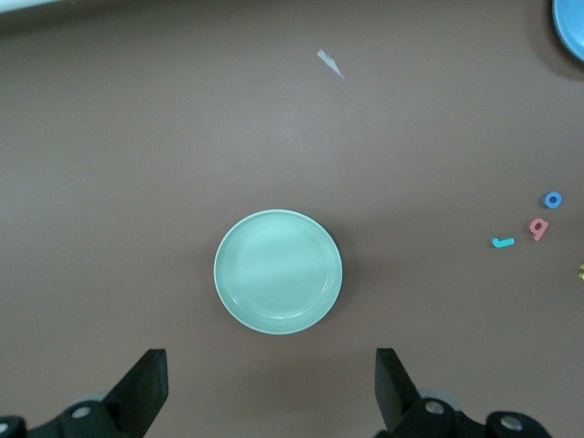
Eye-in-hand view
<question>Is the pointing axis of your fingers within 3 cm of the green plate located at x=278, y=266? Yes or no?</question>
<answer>No</answer>
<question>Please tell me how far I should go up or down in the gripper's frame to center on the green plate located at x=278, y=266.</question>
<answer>Down 4.3 cm</answer>
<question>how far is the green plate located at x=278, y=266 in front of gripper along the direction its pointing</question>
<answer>39.7 cm</answer>
